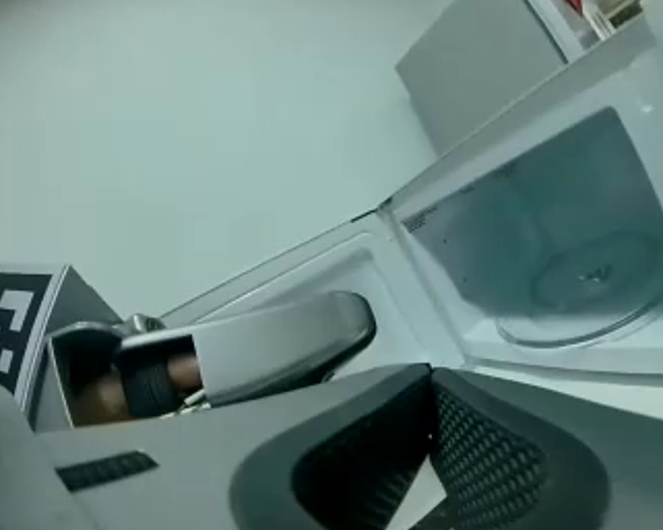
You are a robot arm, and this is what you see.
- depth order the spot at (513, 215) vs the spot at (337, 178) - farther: spot at (337, 178)
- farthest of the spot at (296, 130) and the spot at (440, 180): spot at (296, 130)
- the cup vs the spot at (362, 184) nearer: not in frame
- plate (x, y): (589, 281)
